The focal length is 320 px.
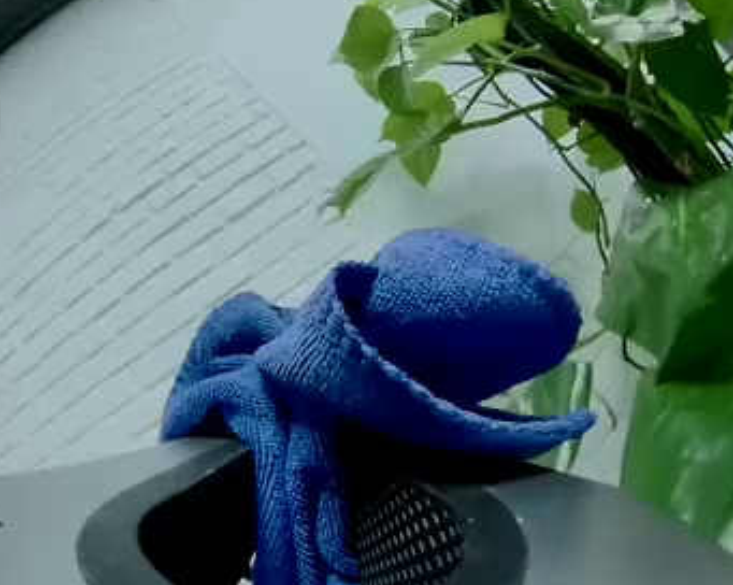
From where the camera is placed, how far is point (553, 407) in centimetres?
57.0

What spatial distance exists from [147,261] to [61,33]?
1431 millimetres

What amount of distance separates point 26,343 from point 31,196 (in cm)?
43.3

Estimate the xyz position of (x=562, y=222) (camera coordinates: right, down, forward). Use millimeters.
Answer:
(430, -142, 666)

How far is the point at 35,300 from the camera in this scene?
53.6cm

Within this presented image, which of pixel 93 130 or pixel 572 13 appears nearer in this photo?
pixel 572 13

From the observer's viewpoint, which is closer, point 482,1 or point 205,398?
point 205,398

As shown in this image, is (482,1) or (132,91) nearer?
(482,1)

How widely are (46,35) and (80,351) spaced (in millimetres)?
1638

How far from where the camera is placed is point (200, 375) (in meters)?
0.094

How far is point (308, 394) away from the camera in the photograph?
0.277 feet

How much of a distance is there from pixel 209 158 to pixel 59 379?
60.9 centimetres

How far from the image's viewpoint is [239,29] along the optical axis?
2.561 feet

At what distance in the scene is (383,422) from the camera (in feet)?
0.272

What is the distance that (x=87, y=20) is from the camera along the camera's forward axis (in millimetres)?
814

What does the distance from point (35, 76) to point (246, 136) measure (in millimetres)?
1138

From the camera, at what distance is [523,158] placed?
27.41 inches

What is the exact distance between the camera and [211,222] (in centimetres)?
61.5

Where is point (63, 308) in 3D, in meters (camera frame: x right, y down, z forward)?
(-0.668, 0.054, 0.541)

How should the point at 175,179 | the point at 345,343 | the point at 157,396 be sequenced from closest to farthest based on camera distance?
1. the point at 345,343
2. the point at 157,396
3. the point at 175,179

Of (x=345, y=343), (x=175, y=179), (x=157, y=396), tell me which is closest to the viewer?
(x=345, y=343)

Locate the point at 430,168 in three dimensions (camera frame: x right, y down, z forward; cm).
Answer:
(11.6, -21.2, 54.3)

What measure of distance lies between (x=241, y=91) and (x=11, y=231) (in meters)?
0.767
